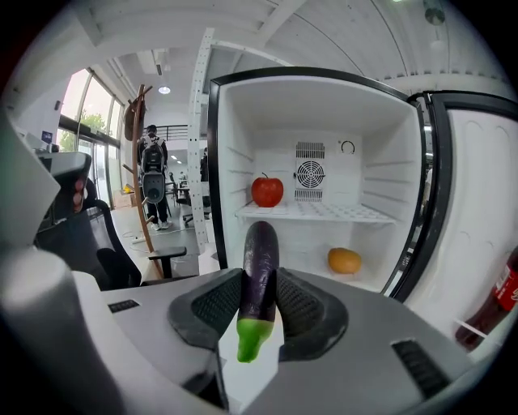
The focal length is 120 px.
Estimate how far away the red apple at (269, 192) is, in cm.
28.8
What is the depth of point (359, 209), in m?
0.282
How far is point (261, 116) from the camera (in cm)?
25.6
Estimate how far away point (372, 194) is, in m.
0.272
